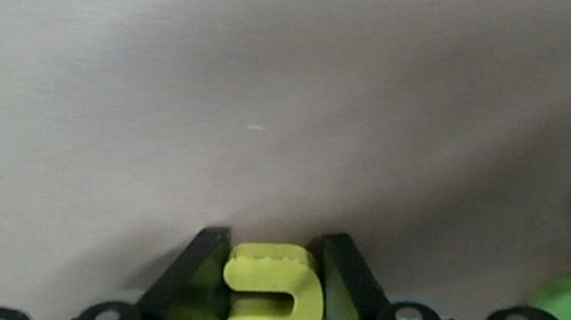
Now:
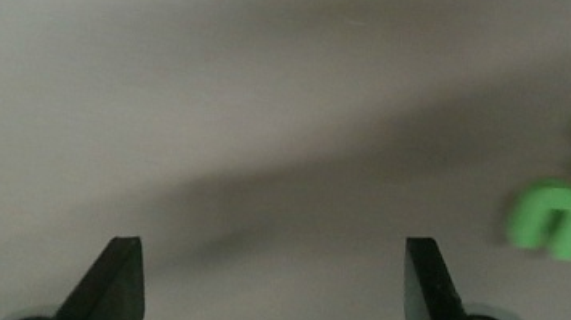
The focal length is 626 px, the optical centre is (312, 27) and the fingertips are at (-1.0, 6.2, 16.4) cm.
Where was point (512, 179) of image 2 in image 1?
[515, 288]
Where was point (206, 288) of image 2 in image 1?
out of view
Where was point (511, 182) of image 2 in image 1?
[515, 292]
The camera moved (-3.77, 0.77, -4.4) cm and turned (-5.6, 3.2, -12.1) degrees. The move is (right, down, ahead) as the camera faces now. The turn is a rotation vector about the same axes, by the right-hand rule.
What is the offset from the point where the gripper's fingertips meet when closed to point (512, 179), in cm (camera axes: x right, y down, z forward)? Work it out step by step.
Match in image 1: (515, 288)
Lens distortion: small
Without the rotation = (515, 288) rotated by (5.6, -3.2, 12.1) degrees = (421, 247)
Shift in x = 421 - 512 = -91 px
Pixels from centre = 421 - 312 = 109 px
Depth = (focal length * move right - pixels from centre * move ahead) / shift = (626 * (-3.77) - 109 * (-4.4)) / (-91) = (-2360.02 - (-479.6)) / (-91) = -1880.42 / (-91) = 20.7 cm
Right of the camera = (x - centre x) * depth / focal length = (512 - 312) * 20.7 / 626 = 6.6 cm
Down from the camera = (y - centre y) * depth / focal length = (179 - 27) * 20.7 / 626 = 5.0 cm
Offset = (right, down, depth) - fingertips = (6.6, 5.0, 20.7) - (-1.0, 6.2, 16.4) = (7.6, -1.2, 4.3) cm
Between the fingers? no
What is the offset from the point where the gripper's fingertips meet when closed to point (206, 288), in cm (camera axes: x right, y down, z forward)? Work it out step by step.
Match in image 1: out of view, so can't triangulate
Depth: about 21.3 cm
Right of the camera = (x - centre x) * depth / focal length = (206 - 312) * 21.3 / 626 = -3.6 cm
Down from the camera = (y - centre y) * depth / focal length = (288 - 27) * 21.3 / 626 = 8.9 cm
Offset = (right, down, depth) - fingertips = (-3.6, 8.9, 21.3) - (-1.0, 6.2, 16.4) = (-2.6, 2.7, 4.9) cm
Between the fingers? no
